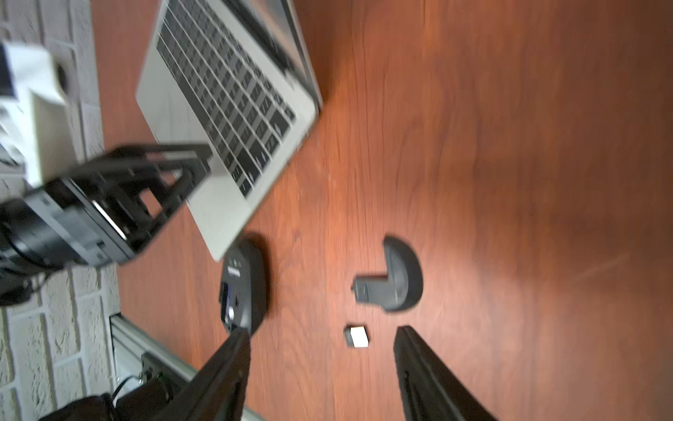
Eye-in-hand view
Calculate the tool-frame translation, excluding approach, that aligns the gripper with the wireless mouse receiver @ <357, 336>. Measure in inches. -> Right 0.9in, then down 3.6in
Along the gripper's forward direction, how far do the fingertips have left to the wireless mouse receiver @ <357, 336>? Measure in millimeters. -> 71mm
